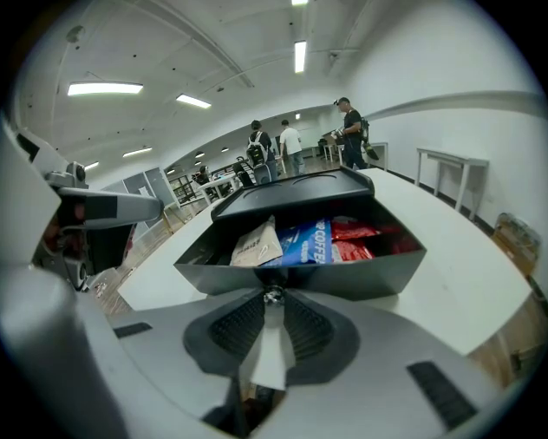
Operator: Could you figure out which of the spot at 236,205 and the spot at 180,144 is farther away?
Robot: spot at 180,144
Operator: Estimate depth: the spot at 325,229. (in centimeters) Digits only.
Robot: 15.8
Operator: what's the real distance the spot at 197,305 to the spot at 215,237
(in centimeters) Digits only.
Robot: 15.1
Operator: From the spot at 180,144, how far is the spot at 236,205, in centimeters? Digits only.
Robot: 573.9
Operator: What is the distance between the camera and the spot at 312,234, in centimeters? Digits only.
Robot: 15.6
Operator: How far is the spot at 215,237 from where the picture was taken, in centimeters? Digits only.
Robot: 20.4
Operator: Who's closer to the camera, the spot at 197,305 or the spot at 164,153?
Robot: spot at 197,305
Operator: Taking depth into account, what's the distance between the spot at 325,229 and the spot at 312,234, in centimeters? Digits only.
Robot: 1.9
